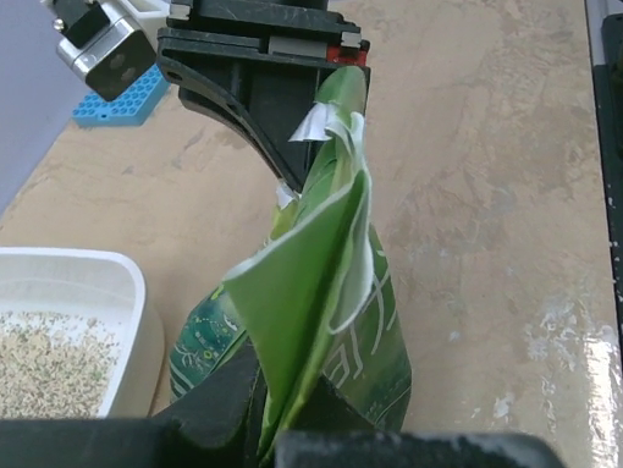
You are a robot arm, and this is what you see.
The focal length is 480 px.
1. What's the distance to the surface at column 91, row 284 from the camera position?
43.5cm
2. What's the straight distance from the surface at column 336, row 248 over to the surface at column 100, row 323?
43.8cm
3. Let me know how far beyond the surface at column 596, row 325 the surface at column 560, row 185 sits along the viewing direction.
8.1cm
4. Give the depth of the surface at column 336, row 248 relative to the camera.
8.4cm
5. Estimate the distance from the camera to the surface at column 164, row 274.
47.7cm
